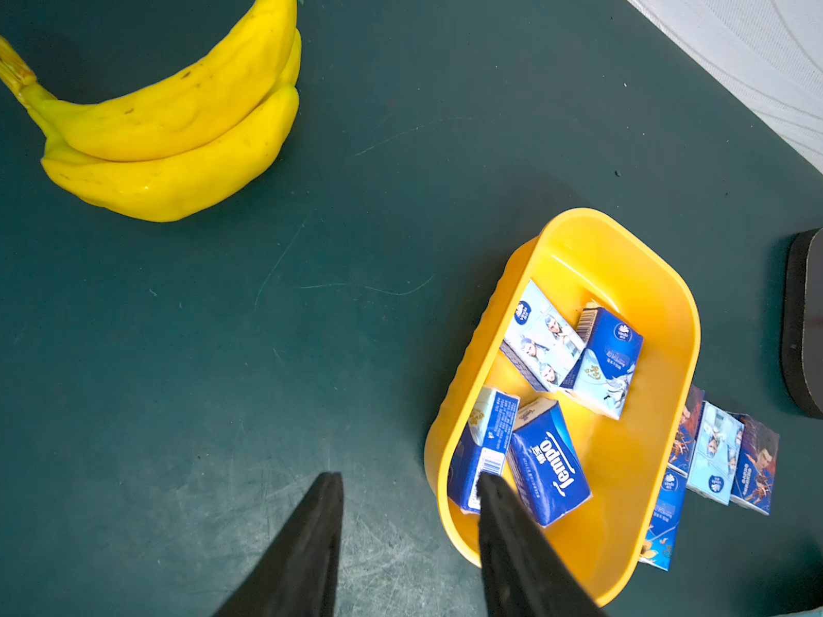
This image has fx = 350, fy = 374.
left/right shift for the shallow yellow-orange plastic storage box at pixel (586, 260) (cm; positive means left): -15.6
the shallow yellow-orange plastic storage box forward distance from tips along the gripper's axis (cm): 22.9
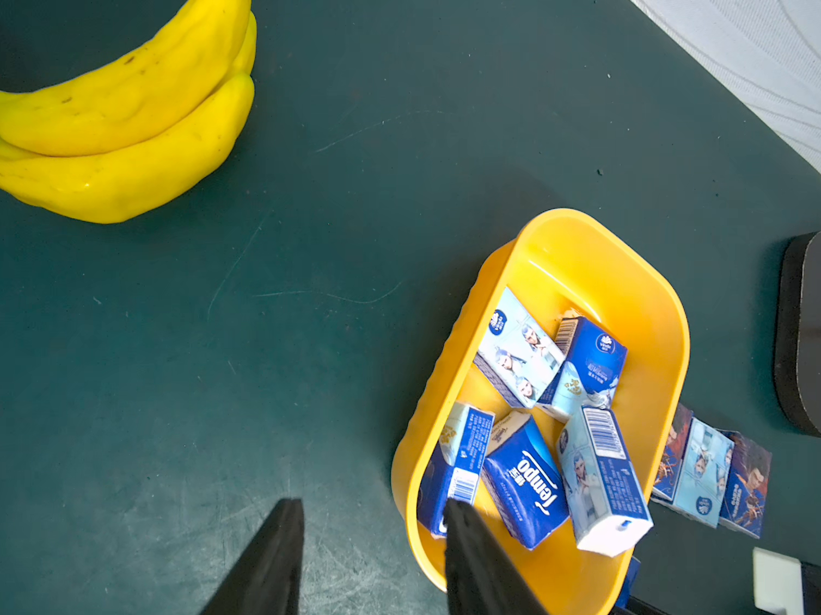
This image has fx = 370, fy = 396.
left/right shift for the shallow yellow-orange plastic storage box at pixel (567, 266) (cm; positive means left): -15.8
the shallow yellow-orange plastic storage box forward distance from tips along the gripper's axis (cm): 22.4
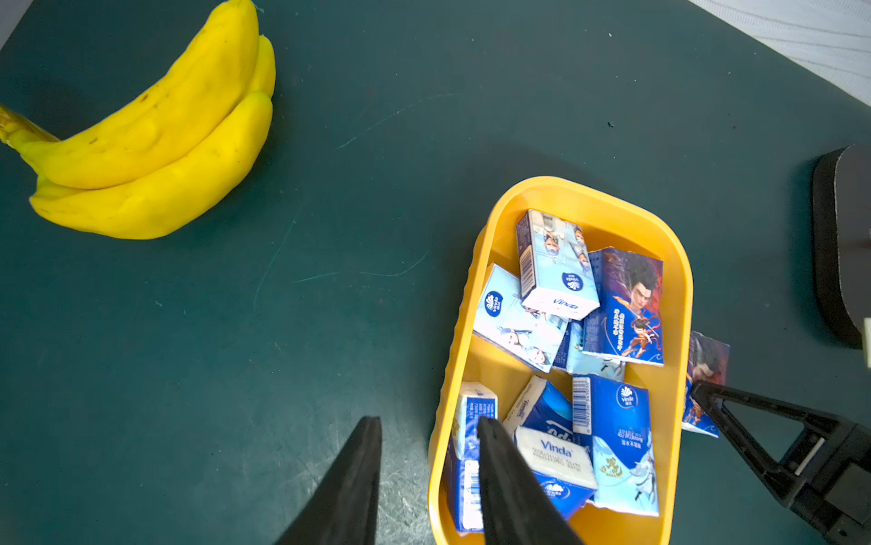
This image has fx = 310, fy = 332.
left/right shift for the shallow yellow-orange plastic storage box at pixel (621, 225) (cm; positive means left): -15.3
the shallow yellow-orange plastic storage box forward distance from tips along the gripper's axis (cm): 17.0
